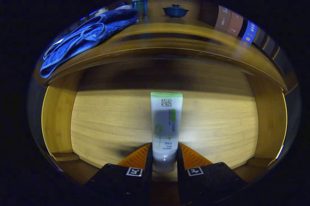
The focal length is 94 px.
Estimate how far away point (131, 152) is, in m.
0.137
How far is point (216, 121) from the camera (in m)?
0.151
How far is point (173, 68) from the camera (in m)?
0.173
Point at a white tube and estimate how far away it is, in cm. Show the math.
Position in the image: (166, 123)
Opposite edges: (153, 132), (179, 132)
Size in pixels = 179 - 153 = 26 px
True size ≈ 3.3 cm
Distance from the camera = focal length * true size / size in pixels = 94 * 3.3 / 26 = 11.9 cm
